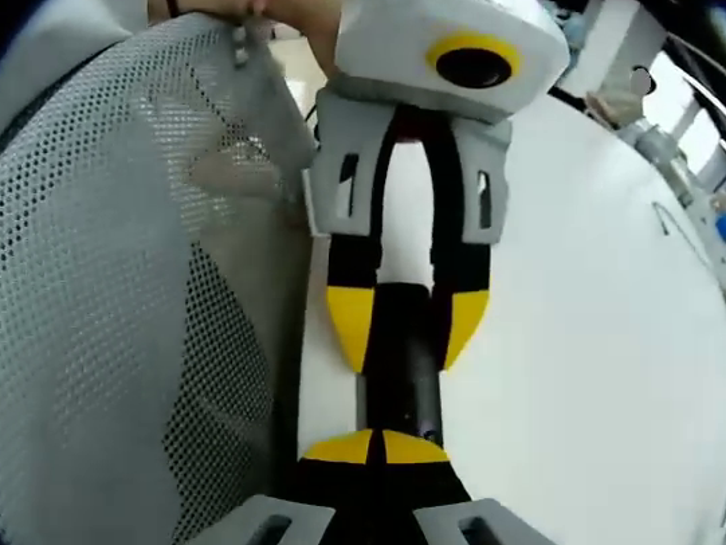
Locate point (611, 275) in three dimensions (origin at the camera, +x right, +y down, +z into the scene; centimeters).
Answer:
(25.7, -0.3, 21.2)

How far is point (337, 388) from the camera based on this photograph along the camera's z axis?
0.137 m

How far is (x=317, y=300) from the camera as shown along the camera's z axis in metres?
0.162

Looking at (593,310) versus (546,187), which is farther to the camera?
(546,187)

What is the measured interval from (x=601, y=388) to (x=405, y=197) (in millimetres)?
221

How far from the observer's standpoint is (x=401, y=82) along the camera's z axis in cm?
8.1

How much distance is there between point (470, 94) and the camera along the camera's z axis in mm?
82

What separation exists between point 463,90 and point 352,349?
0.118 meters

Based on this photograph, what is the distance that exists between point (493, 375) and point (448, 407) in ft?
0.117

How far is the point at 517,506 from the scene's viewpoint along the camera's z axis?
10.6 cm

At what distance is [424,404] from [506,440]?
6.5 centimetres

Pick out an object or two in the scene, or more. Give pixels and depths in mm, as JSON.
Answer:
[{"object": "remote", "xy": [413, 371], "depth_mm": 130}]

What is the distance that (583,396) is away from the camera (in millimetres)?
145

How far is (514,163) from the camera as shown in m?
0.277

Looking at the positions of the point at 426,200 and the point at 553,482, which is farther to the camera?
the point at 426,200

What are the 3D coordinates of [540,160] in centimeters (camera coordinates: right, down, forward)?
(22.8, -15.2, 29.8)

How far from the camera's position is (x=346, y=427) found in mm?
127

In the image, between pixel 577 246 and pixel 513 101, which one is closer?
pixel 513 101
